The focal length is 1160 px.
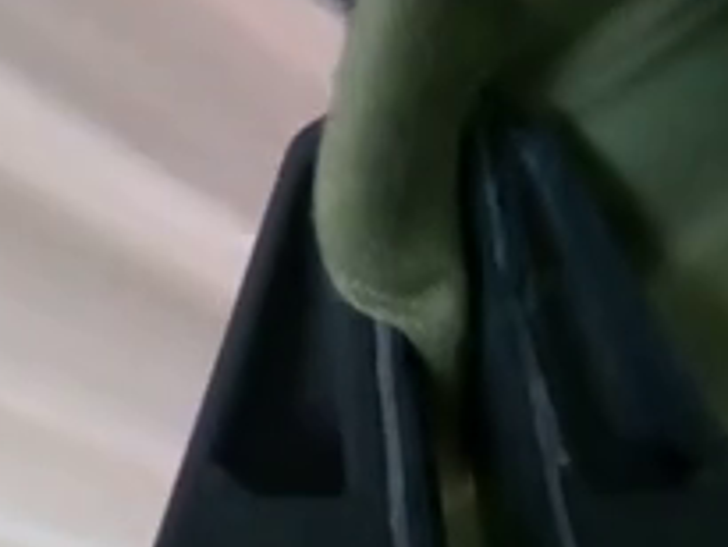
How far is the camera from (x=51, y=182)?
79.7 centimetres

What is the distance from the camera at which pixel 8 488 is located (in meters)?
1.012

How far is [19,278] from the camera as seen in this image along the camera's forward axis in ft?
2.779

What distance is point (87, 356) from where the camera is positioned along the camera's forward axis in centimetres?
92.2

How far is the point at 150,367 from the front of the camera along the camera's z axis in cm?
95.2

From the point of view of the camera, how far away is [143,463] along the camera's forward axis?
1036 mm

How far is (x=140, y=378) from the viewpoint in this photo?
0.958 metres

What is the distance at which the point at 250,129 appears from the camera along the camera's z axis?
79.4cm
